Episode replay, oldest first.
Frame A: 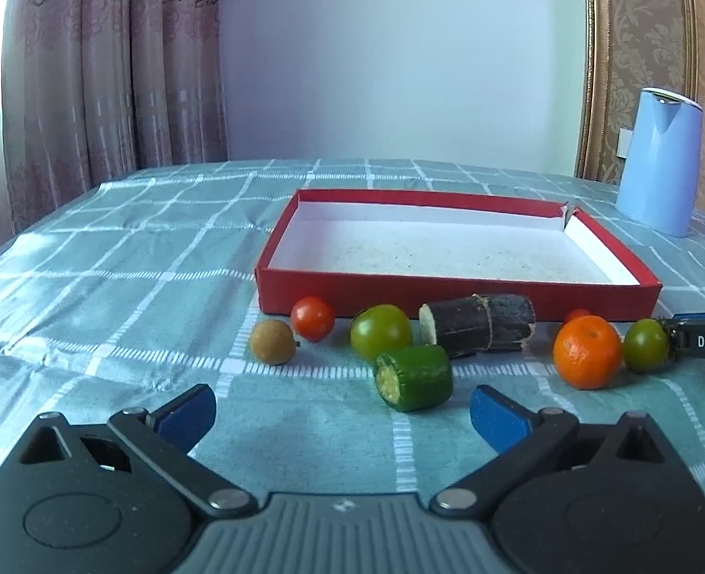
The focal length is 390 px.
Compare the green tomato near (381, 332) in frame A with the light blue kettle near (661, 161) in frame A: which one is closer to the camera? the green tomato
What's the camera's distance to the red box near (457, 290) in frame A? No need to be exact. ~9 inches
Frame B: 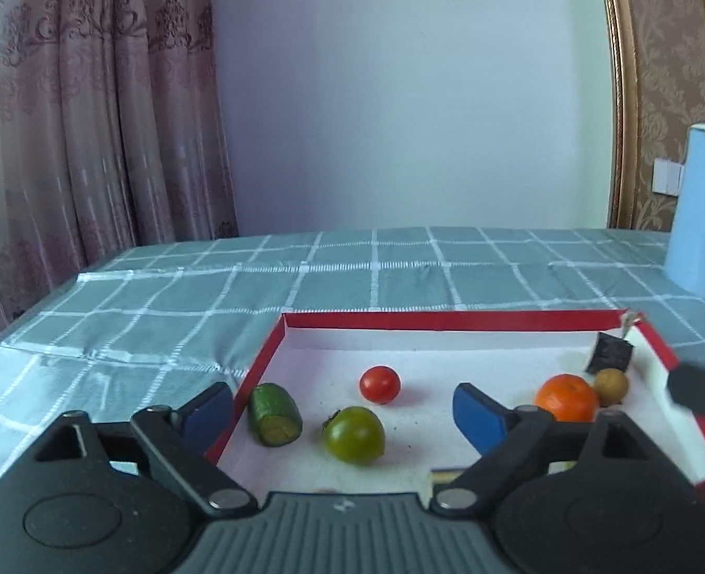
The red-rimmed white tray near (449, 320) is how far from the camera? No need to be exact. ~12 inches
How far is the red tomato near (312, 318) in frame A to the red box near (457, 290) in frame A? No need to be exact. ~4 inches
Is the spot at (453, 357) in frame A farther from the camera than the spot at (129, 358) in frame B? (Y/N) N
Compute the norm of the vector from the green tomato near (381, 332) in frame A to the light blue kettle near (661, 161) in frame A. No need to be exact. ~23 inches
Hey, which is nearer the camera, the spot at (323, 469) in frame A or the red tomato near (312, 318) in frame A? the spot at (323, 469) in frame A
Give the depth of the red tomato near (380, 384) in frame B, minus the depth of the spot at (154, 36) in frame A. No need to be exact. -23 inches
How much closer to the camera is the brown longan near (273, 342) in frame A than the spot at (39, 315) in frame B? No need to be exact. 9 inches
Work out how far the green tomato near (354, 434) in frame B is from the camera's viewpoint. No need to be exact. ~8 inches
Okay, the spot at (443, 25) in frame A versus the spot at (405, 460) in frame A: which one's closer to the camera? the spot at (405, 460) in frame A
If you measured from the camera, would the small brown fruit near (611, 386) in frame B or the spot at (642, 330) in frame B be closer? the small brown fruit near (611, 386) in frame B
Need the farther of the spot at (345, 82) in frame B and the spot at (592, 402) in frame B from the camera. the spot at (345, 82) in frame B
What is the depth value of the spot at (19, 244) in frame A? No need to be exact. ~15 inches
